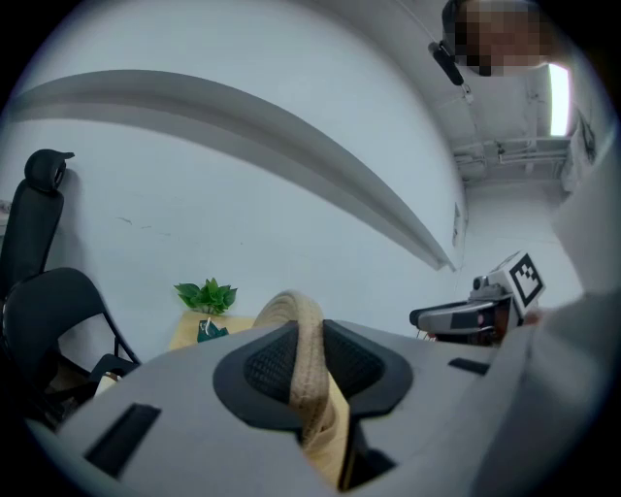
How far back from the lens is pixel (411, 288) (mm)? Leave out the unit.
1209
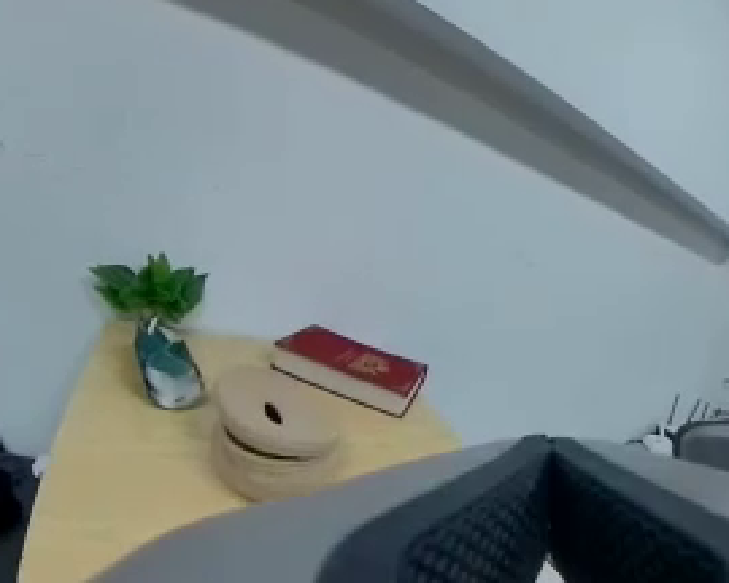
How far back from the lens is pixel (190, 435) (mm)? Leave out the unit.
613
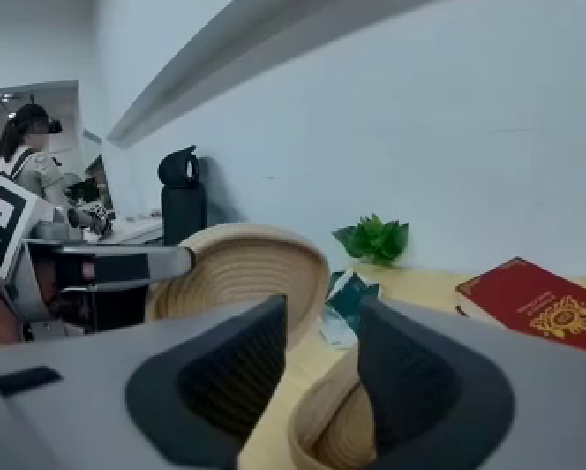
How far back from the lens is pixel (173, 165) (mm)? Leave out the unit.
1160
